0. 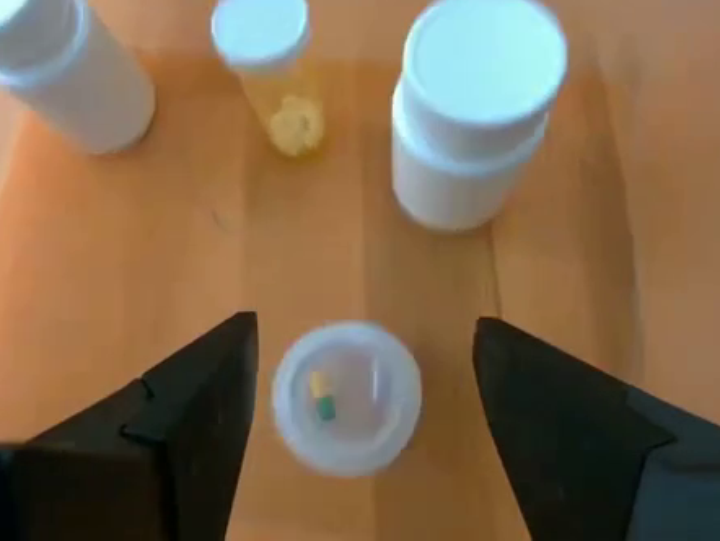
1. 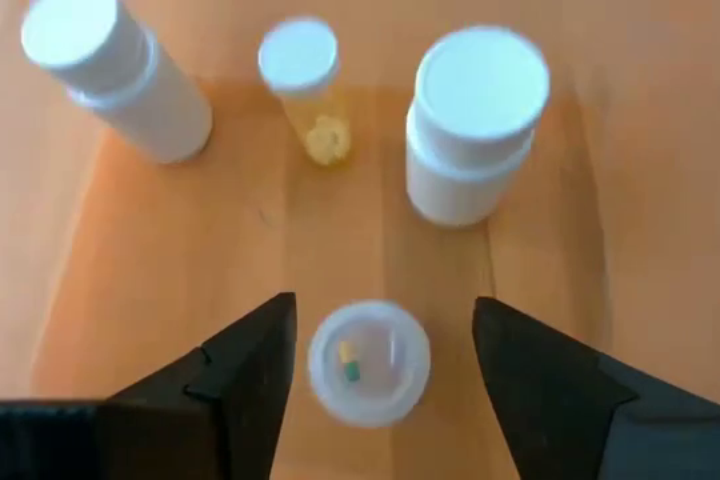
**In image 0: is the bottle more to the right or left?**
Left.

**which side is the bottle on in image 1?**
Left.

